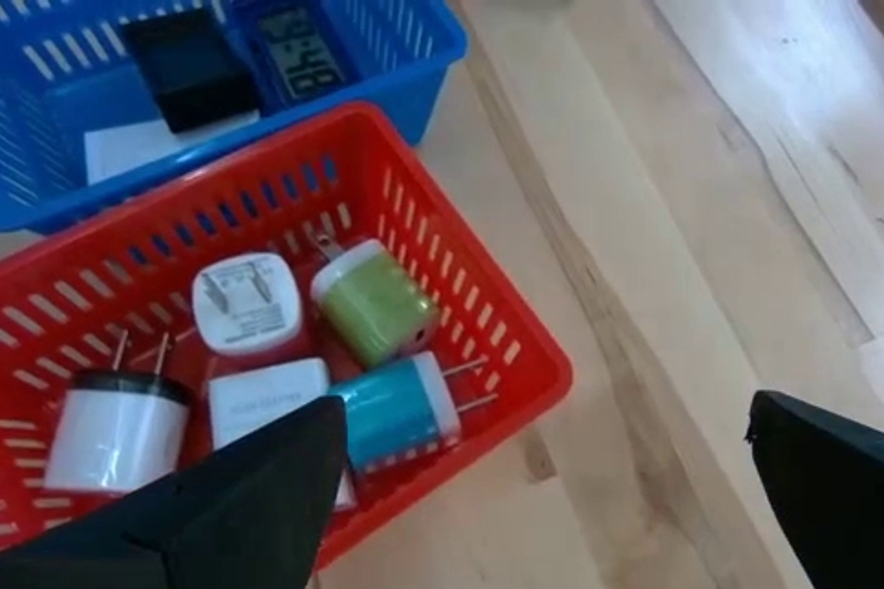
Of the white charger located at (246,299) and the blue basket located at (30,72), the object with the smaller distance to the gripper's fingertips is the white charger.
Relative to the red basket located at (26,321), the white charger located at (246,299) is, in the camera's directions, 5.9 cm to the right, 0.7 cm up and 1.1 cm forward.
